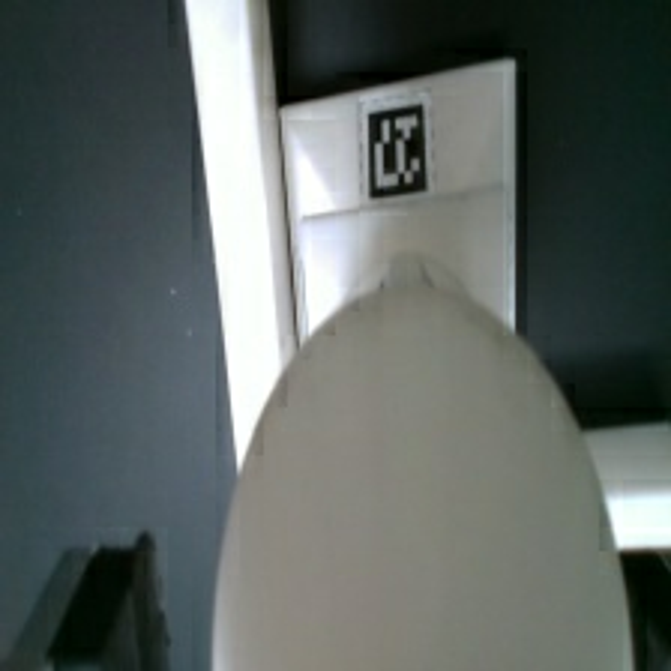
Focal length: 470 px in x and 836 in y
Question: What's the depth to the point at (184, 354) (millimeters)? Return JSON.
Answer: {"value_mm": 208}

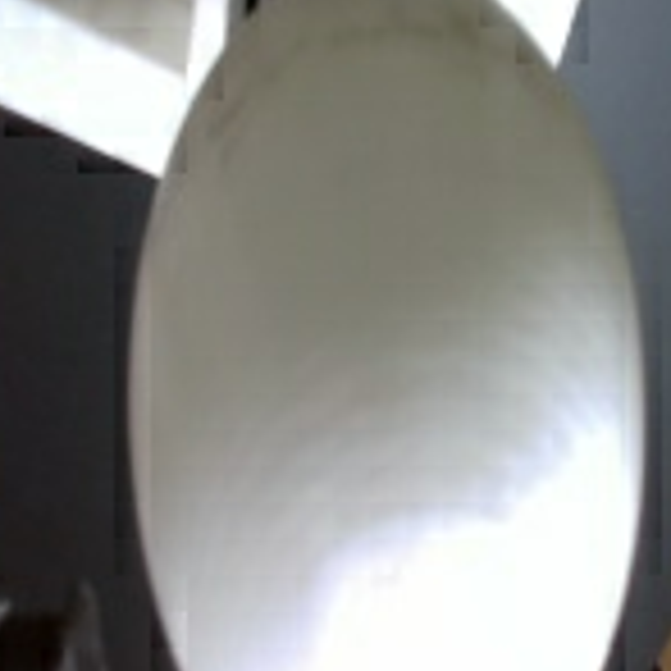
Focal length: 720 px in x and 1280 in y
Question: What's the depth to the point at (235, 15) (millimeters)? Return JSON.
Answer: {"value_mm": 118}

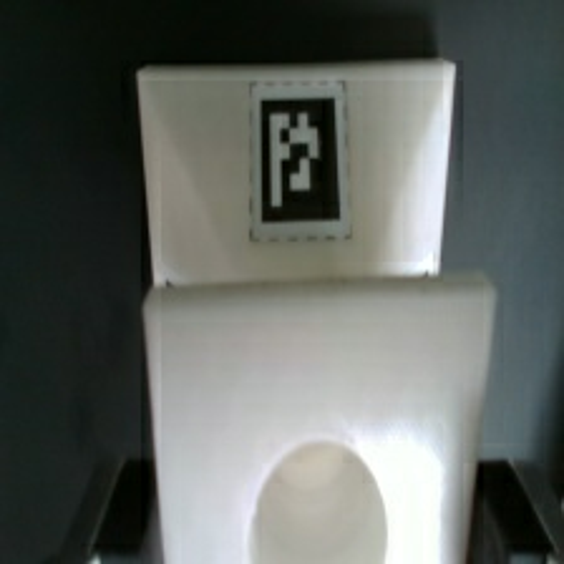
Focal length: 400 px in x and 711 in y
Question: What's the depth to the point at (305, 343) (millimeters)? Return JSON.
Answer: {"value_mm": 70}

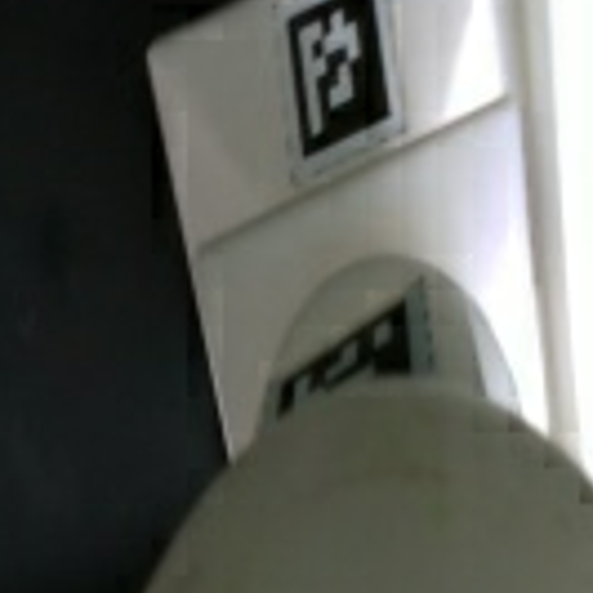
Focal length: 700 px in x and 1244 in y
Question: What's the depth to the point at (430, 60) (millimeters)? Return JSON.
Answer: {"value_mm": 157}

